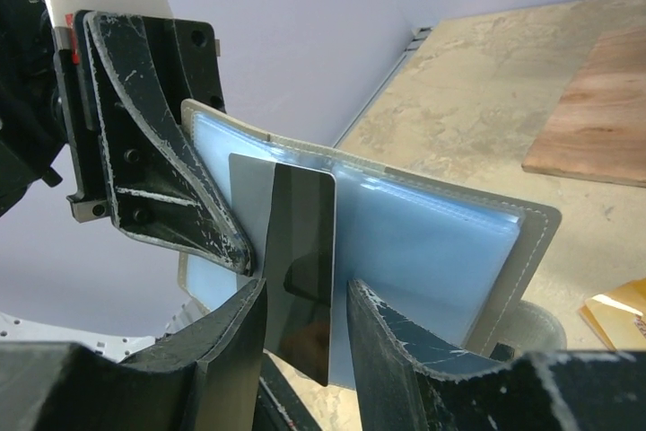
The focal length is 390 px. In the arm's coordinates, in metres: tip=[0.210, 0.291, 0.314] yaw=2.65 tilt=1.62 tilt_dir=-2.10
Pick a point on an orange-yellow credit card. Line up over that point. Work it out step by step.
Orange-yellow credit card: at (633, 314)
Spot straight below the gripper: (304, 289)
Offset right in the picture ≈ 0.118 m
Offset up in the picture ≈ 0.088 m, ignoring height (the point only appears below the landing spot because of the viewpoint)
Picture right, in the arm's axes = (cos(yaw), sin(yaw)) = (cos(2.65), sin(2.65)) = (-0.882, 0.472)
Picture up, in the arm's axes = (-sin(yaw), cos(yaw)) = (-0.472, -0.882)
Move = offset right * picture right + offset up * picture up = 0.118 * (-0.882, 0.472) + 0.088 * (-0.472, -0.882) = (-0.146, -0.022) m
Target = tip + move = (0.210, 0.291) + (-0.146, -0.022) = (0.064, 0.269) m
Distance to move = sqrt((-0.146)^2 + (-0.022)^2) = 0.148 m
Lined up before moving (within 0.02 m)? 0.148 >= 0.02, so no
